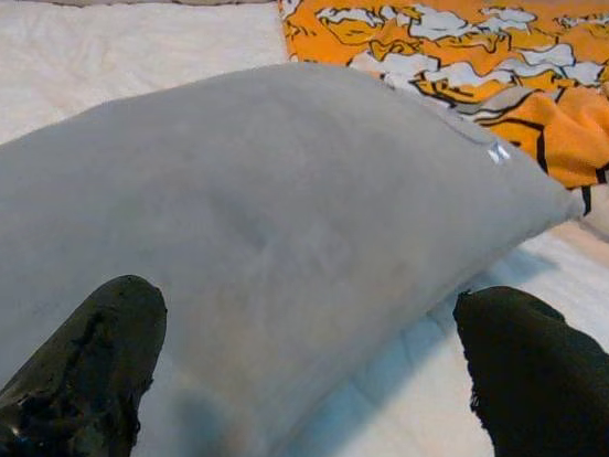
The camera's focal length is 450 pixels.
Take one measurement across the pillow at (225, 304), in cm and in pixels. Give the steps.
True span ≈ 17.8 cm
Edges: (68, 119), (312, 407)
Span in the image = √((312 − 68)² + (407 − 119)²) = 377 px
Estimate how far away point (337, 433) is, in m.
0.25
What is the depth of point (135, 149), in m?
0.19
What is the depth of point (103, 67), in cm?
64.3
